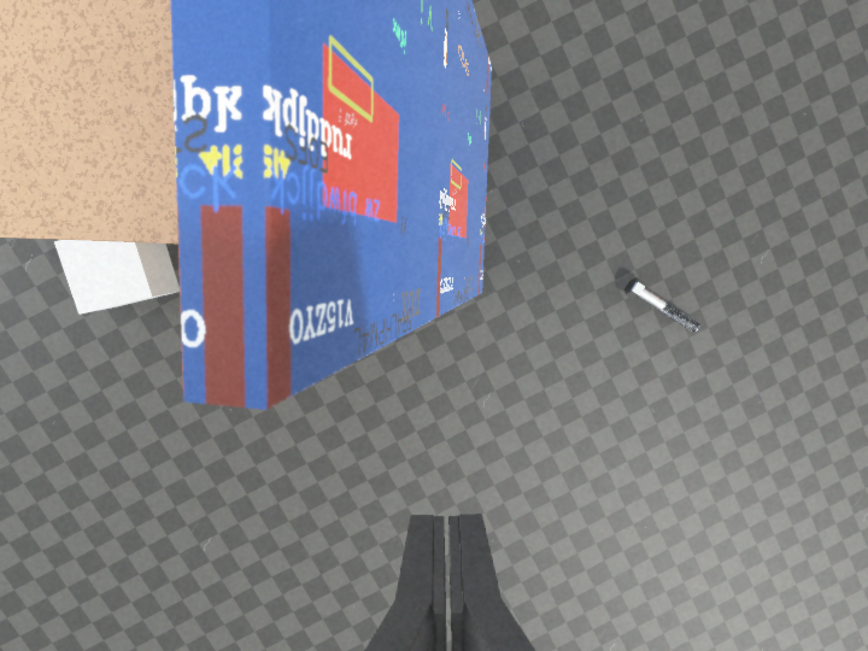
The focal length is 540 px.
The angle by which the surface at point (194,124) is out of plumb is 74°.
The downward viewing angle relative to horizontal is 81°.
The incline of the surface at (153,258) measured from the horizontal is 90°.
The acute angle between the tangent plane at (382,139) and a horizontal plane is 74°.
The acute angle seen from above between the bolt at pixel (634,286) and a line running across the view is 31°.
